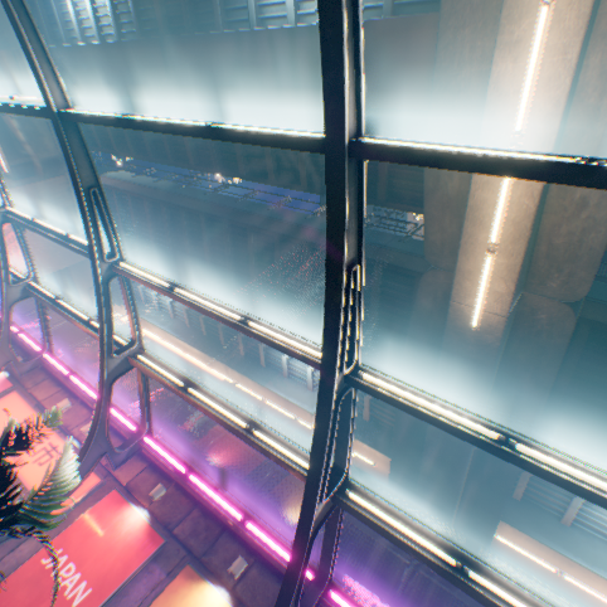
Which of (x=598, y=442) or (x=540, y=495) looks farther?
(x=540, y=495)

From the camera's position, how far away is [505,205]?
916cm

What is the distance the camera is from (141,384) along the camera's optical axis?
40.6 feet

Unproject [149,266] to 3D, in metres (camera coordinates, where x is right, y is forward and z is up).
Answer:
(-9.49, 24.68, 2.28)

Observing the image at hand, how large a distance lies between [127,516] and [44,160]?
26.2m

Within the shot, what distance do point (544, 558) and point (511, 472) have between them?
5.11 metres

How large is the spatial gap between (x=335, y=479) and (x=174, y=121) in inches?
277

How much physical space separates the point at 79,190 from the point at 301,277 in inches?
446

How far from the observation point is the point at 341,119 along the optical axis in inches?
172

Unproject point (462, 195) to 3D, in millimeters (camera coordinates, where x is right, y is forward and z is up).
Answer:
(4151, 10510, 2806)

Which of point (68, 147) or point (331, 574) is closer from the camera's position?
point (68, 147)

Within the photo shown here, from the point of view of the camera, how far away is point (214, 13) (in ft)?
48.5

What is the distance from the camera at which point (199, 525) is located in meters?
11.5

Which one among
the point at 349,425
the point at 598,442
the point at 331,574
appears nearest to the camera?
the point at 349,425

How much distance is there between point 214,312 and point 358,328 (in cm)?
328

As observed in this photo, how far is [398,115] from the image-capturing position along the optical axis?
499 inches

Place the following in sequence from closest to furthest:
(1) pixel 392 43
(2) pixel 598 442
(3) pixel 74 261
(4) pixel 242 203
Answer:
(1) pixel 392 43, (2) pixel 598 442, (4) pixel 242 203, (3) pixel 74 261

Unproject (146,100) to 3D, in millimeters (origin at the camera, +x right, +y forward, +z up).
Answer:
(-7811, 19920, 10121)

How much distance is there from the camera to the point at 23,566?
10.8 metres

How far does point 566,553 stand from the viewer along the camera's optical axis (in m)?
14.9

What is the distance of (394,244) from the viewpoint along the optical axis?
16.8m

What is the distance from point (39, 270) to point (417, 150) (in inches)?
1275

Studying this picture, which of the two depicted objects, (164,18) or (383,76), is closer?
(383,76)
